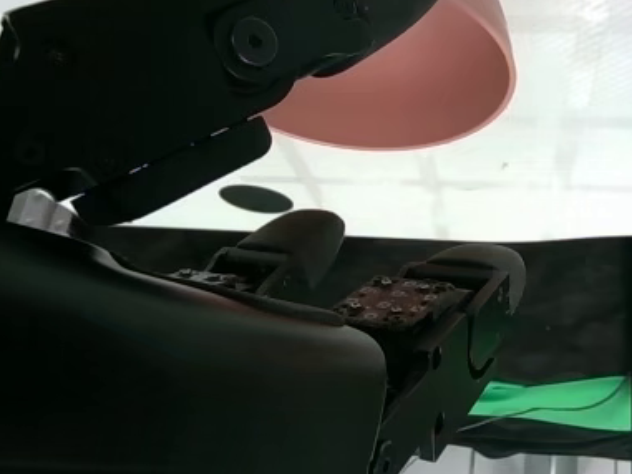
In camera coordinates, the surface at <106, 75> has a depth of 8.0 cm.
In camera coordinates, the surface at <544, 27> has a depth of 27.5 cm.
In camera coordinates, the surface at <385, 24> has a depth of 10.6 cm.
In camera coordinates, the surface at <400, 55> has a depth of 26.9 cm.
